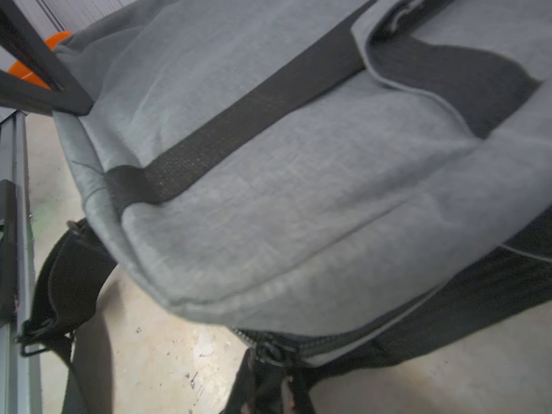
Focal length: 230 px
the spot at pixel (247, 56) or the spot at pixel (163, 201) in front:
the spot at pixel (163, 201)
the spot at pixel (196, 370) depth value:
121mm
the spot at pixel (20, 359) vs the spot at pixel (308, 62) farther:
the spot at pixel (20, 359)
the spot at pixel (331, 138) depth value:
75mm
